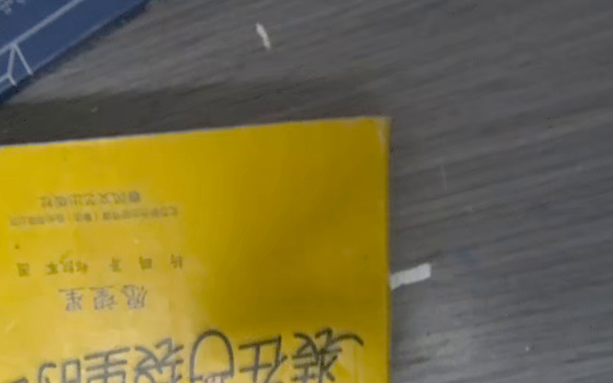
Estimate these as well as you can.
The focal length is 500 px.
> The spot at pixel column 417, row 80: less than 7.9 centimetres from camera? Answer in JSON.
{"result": false}
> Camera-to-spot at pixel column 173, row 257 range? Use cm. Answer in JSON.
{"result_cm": 12.5}
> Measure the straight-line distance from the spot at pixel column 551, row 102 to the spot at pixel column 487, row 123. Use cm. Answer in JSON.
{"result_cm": 1.5}
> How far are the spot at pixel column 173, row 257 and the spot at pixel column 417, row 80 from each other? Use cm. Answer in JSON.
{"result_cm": 7.6}
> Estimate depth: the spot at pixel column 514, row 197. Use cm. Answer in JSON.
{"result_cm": 13.7}
